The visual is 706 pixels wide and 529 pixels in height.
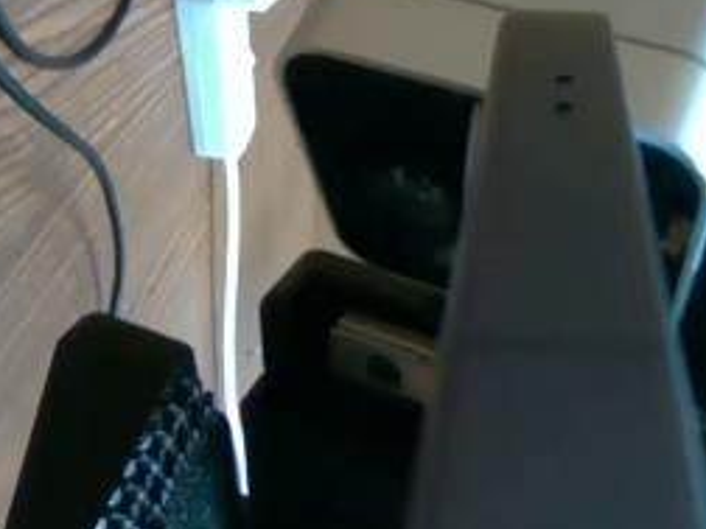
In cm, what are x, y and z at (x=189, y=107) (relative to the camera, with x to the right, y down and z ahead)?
(-9.3, -9.1, 55.1)

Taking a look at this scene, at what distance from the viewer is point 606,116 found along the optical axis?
80mm

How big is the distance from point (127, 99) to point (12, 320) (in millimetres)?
140

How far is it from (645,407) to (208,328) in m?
0.580

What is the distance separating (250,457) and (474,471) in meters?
0.108

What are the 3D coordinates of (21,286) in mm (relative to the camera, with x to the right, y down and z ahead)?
(-126, 9, 371)

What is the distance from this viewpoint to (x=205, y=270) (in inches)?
24.10

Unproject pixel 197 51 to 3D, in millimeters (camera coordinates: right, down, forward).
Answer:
(-85, -120, 534)

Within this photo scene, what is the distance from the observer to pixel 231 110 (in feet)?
1.845

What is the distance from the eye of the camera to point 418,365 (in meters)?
0.139

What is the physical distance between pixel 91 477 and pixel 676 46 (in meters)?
0.088

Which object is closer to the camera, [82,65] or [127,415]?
[127,415]

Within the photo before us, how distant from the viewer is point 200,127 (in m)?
0.562

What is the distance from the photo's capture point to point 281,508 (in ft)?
0.528

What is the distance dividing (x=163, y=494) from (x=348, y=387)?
0.110 ft

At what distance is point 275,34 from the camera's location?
76.4 centimetres

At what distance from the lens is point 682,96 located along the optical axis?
0.283 ft

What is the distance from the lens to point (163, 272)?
534 mm
